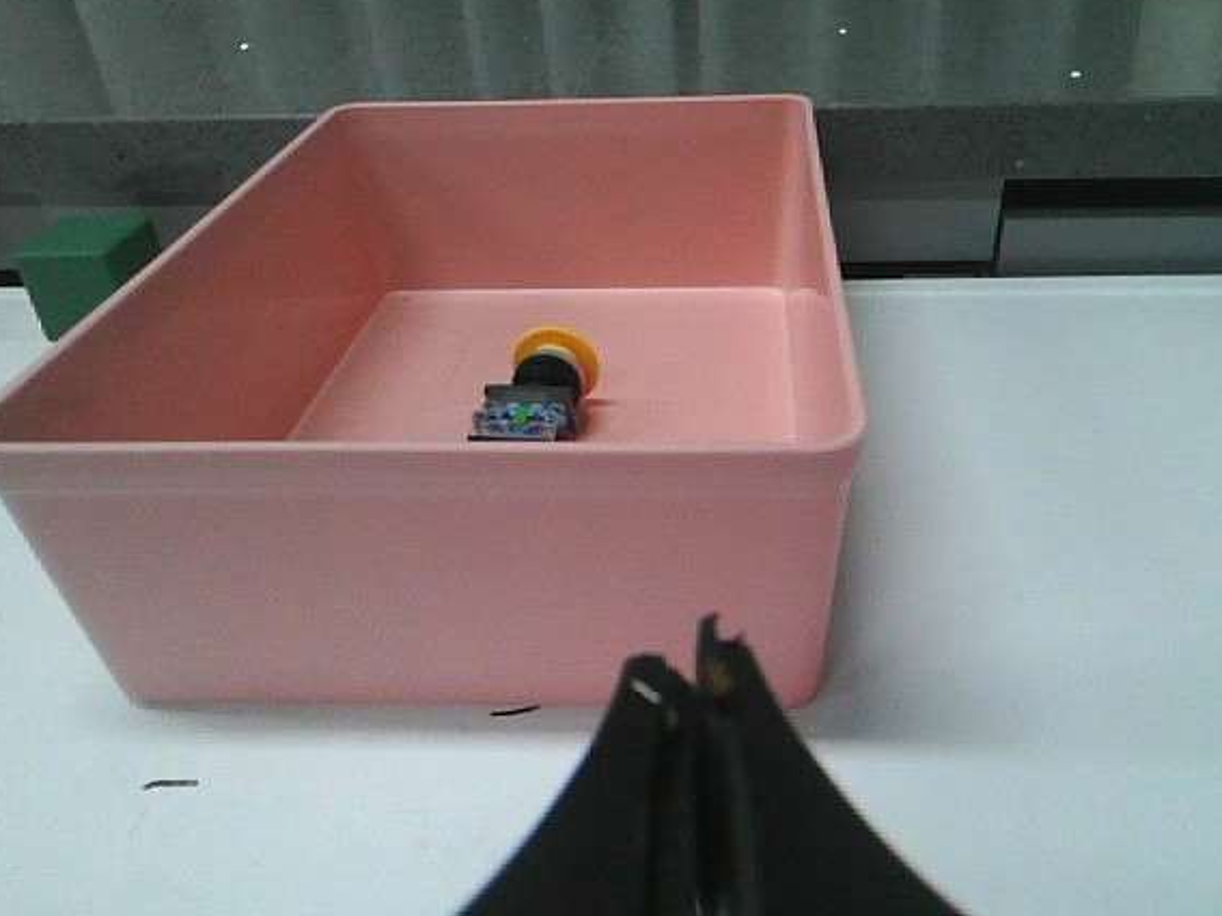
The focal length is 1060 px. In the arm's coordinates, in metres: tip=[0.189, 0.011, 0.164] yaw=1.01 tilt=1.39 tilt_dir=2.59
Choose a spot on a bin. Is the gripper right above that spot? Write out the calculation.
Bin: pixel (423, 535)
Where the gripper would land: below the image
Error right in the image ≈ -0.074 m
Error up in the image ≈ 0.146 m
Image right, in the arm's axes = (cos(yaw), sin(yaw)) = (cos(1.01), sin(1.01)) = (0.532, 0.847)
Image up, in the arm's axes = (-sin(yaw), cos(yaw)) = (-0.847, 0.532)
Move = error right · image right + error up · image up = -0.074 · (0.532, 0.847) + 0.146 · (-0.847, 0.532) = (-0.163, 0.015) m
Goal = tip + move = (0.189, 0.011) + (-0.163, 0.015) = (0.026, 0.026) m
Distance to move = √((-0.163)² + 0.015²) = 0.164 m
Lined up (within 0.02 m)? 0.164 ≥ 0.02, so no
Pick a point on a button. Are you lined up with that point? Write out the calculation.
Button: pixel (539, 389)
Where the gripper would land: below the image
Error right in the image ≈ -0.063 m
Error up in the image ≈ 0.290 m
Image right, in the arm's axes = (cos(yaw), sin(yaw)) = (cos(1.01), sin(1.01)) = (0.532, 0.847)
Image up, in the arm's axes = (-sin(yaw), cos(yaw)) = (-0.847, 0.532)
Move = error right · image right + error up · image up = -0.063 · (0.532, 0.847) + 0.290 · (-0.847, 0.532) = (-0.279, 0.101) m
Goal = tip + move = (0.189, 0.011) + (-0.279, 0.101) = (-0.090, 0.112) m
Distance to move = √((-0.279)² + 0.101²) = 0.297 m
Lined up (within 0.02 m)? 0.297 ≥ 0.02, so no
